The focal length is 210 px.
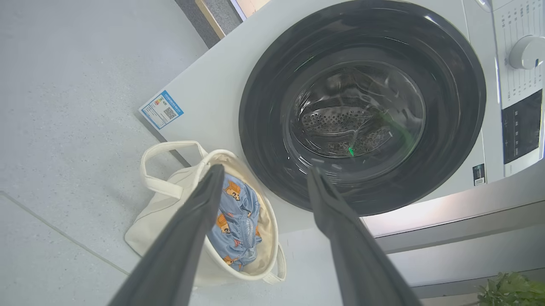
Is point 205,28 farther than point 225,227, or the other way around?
point 205,28

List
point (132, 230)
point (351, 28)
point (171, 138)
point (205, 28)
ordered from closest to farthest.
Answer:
point (351, 28) → point (132, 230) → point (171, 138) → point (205, 28)

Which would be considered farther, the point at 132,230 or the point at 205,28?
the point at 205,28

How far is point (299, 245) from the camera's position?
1106 mm

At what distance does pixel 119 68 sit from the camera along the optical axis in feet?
1.963

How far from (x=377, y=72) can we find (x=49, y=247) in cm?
68.4

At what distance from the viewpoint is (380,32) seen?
0.352 meters

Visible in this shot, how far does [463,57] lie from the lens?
340mm

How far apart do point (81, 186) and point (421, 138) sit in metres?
0.733

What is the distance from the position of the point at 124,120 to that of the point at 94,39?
0.819 feet

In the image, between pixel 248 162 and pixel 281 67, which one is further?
pixel 248 162

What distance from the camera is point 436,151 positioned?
44.9cm

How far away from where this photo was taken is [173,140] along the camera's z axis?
60.3 cm

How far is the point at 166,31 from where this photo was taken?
84.8 cm

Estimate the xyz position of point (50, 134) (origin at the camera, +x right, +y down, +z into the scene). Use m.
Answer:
(-0.441, -0.026, 0.405)

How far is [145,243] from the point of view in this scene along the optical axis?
1.388ft

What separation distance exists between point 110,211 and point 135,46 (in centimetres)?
53.6

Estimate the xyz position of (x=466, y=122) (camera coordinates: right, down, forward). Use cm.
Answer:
(38.4, -4.9, 39.6)

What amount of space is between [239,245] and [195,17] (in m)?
1.068

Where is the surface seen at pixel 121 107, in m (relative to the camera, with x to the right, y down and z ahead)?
(-0.402, -0.108, 0.561)

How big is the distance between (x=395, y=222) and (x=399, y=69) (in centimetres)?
199.2

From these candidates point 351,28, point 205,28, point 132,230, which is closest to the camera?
point 351,28

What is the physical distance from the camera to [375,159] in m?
0.534
